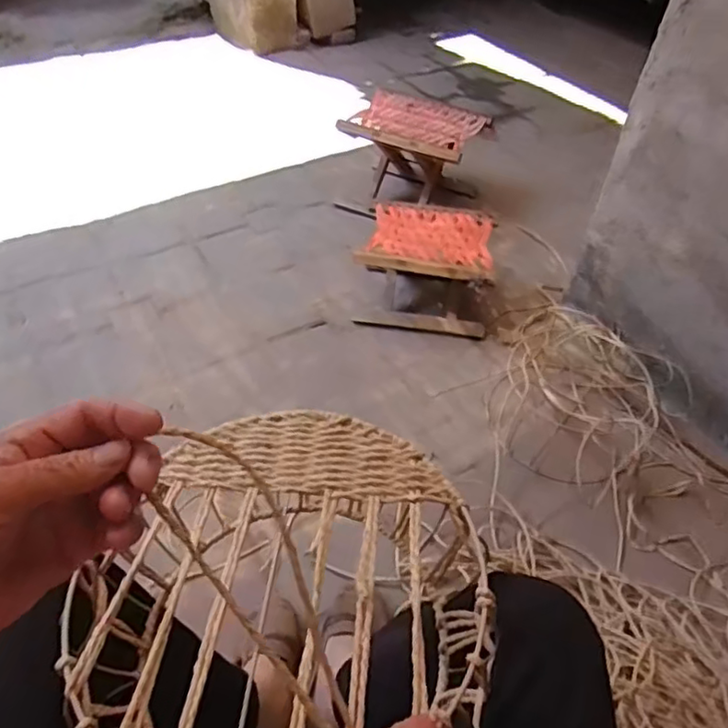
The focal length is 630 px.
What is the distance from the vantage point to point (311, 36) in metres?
2.522

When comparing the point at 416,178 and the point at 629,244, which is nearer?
the point at 629,244

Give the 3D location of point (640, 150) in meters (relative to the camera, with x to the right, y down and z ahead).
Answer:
(0.493, -0.381, 1.114)

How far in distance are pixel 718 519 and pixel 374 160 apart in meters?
1.256

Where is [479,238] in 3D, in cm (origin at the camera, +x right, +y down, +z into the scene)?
(24.4, -26.6, 132.7)

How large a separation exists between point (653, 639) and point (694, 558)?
0.644 feet

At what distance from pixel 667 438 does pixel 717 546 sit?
0.222 meters

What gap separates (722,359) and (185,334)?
1.044 meters

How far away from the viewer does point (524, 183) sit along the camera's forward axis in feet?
5.917

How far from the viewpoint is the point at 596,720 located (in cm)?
42.5

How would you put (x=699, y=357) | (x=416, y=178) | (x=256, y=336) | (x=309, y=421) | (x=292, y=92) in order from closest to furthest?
(x=309, y=421) → (x=699, y=357) → (x=256, y=336) → (x=416, y=178) → (x=292, y=92)

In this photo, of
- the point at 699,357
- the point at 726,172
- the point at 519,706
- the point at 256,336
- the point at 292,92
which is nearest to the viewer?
the point at 519,706

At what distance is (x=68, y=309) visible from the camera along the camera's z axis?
135.6 cm

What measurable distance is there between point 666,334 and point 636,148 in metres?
0.356

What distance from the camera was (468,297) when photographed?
4.446ft

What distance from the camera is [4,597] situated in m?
0.286

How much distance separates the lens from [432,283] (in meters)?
1.464

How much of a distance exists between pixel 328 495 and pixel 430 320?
927mm

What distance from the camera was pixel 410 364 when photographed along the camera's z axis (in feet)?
4.266

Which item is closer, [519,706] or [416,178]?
[519,706]

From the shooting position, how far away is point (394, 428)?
117.2 cm

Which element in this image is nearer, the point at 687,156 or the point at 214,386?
the point at 687,156

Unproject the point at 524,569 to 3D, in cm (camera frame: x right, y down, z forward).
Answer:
(24.8, 31.8, 96.8)
